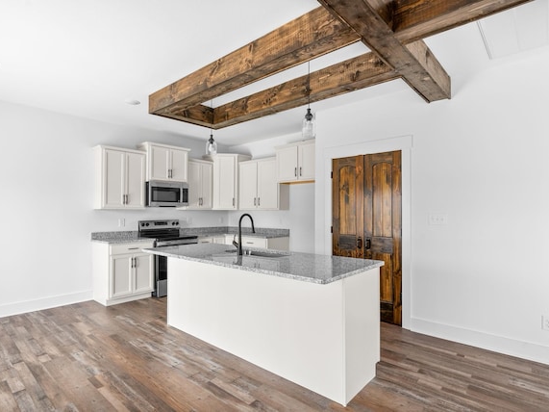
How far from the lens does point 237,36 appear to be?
247cm

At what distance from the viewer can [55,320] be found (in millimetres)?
3726

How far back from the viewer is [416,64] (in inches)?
97.0

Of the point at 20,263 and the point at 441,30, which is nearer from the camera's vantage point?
the point at 441,30

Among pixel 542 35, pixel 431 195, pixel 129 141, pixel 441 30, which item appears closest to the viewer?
pixel 441 30

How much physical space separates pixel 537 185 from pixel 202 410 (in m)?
3.24

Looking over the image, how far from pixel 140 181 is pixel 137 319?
207 cm

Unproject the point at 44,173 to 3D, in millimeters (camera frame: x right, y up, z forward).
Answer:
(-3073, 431, 4212)

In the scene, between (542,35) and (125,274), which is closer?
(542,35)

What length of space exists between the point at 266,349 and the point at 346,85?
2.38 m

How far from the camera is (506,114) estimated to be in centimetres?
304

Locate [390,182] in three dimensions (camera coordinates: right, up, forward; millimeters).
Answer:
(1312, 267, 3698)

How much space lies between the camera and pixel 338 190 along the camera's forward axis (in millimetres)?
4109

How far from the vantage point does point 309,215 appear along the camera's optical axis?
5343 millimetres

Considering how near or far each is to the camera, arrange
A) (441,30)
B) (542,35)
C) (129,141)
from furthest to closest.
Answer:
1. (129,141)
2. (542,35)
3. (441,30)

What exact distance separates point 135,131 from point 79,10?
126 inches

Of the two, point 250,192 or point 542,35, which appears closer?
point 542,35

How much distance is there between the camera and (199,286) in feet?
10.3

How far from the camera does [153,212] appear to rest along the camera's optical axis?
5.36 meters

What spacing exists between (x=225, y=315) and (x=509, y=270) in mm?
2616

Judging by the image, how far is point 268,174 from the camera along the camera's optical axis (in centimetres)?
557

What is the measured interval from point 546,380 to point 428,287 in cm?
114

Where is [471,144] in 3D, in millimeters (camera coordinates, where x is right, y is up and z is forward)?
(1918, 596, 3217)
